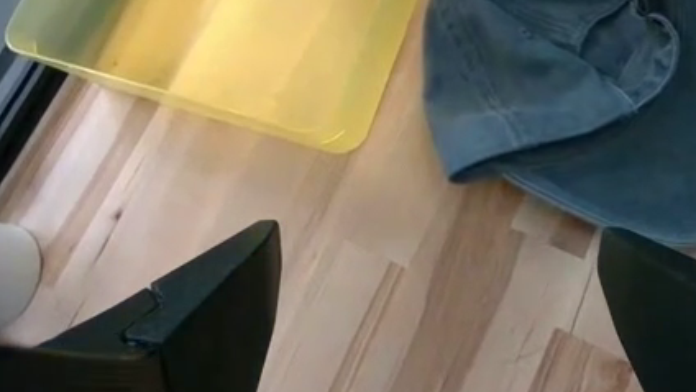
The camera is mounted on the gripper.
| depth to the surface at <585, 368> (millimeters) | 275 |
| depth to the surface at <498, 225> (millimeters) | 307 |
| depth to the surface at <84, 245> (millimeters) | 401 |
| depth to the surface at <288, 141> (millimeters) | 366 |
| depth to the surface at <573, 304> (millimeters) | 283 |
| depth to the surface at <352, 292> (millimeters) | 327 |
